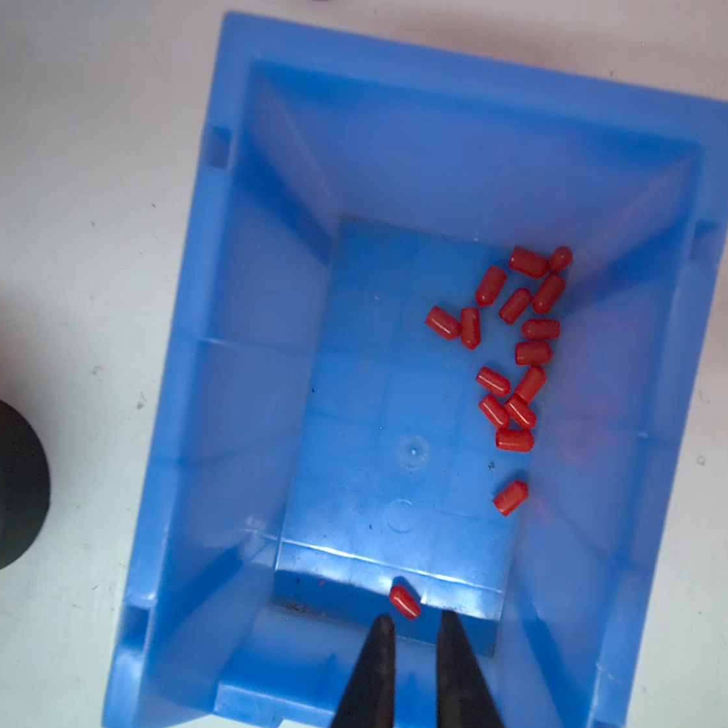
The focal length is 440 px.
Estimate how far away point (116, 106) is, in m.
0.246
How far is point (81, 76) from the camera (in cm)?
24.7
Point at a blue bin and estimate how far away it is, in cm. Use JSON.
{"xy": [318, 414], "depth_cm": 24.1}
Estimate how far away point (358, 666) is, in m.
0.079
